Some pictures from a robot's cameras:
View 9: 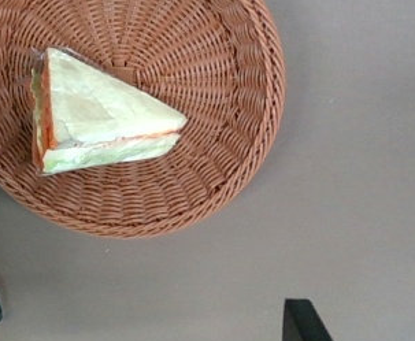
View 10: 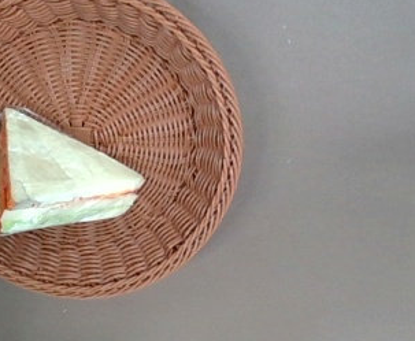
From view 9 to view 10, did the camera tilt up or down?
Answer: up
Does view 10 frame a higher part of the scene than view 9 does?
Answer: yes
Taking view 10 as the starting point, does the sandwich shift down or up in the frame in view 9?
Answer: up
